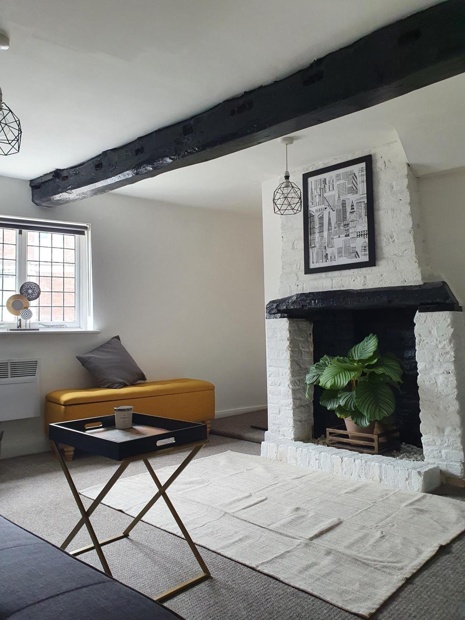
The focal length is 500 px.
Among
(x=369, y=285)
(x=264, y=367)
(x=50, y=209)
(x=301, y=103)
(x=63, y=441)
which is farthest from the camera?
(x=264, y=367)

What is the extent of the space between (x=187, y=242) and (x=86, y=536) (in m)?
3.86

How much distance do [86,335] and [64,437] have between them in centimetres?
288

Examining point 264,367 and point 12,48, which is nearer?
point 12,48

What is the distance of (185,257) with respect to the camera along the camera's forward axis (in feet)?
19.2

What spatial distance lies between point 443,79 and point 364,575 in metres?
2.25

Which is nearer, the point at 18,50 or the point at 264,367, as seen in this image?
the point at 18,50

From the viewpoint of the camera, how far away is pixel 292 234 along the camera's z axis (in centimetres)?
445

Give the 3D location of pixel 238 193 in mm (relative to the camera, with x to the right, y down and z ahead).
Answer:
(65, -1251, 5359)

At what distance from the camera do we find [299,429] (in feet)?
14.0

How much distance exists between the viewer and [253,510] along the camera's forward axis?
2916 mm

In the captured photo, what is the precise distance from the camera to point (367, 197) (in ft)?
13.0

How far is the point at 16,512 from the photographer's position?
2.97 meters

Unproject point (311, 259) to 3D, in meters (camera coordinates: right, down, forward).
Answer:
(0.68, -0.43, 4.29)

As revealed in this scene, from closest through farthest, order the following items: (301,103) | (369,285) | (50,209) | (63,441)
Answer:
(63,441) < (301,103) < (369,285) < (50,209)

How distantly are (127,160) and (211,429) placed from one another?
291cm

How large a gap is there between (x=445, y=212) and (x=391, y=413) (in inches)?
63.2

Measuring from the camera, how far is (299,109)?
8.80 feet

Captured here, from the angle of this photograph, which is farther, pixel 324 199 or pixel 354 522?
pixel 324 199

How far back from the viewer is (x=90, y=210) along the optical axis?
5.11m

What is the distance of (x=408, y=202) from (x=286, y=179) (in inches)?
39.6

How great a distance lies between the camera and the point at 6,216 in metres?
4.58

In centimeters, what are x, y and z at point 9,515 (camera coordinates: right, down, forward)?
(-132, 121, 294)
